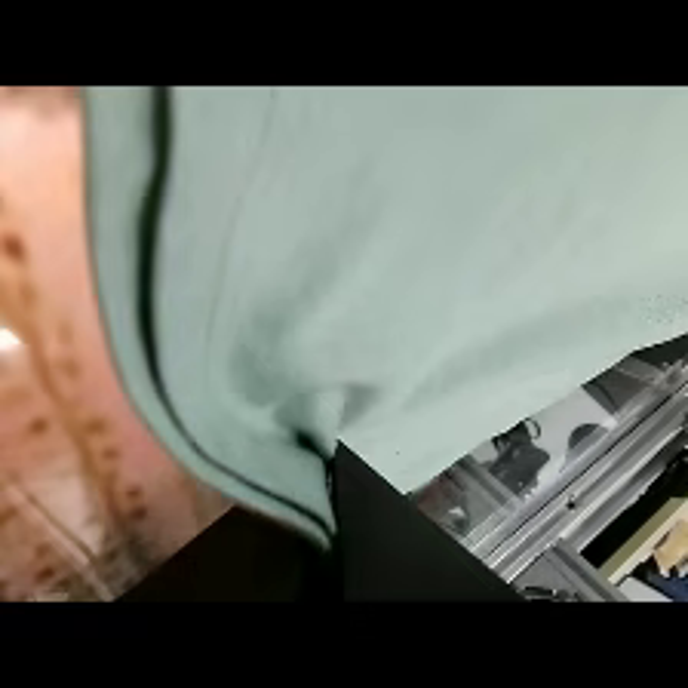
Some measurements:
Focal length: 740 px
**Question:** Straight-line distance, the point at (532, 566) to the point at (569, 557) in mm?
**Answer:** 24 millimetres.

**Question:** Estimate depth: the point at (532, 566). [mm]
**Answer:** 487 millimetres.

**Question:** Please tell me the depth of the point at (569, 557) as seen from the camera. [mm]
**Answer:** 483 millimetres.

